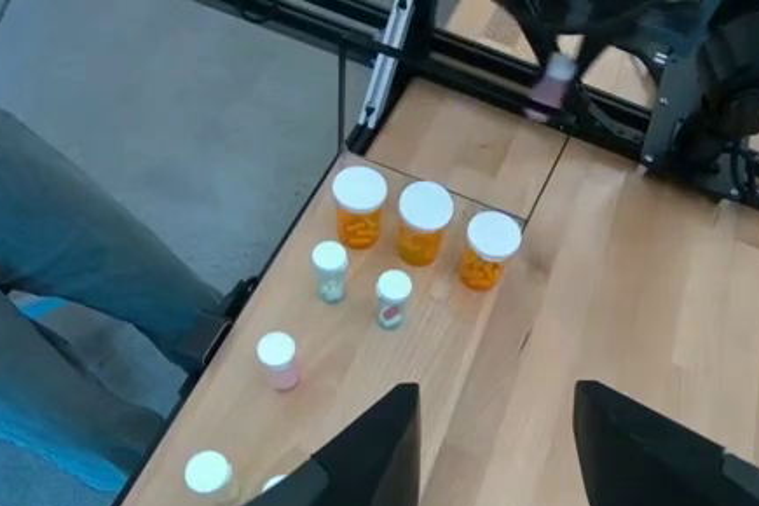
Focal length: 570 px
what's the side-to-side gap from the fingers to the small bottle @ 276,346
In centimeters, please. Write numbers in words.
Left: fourteen centimetres

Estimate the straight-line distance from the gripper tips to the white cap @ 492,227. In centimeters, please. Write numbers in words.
Thirty-eight centimetres

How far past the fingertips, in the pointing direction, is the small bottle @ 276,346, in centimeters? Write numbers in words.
Twenty-seven centimetres

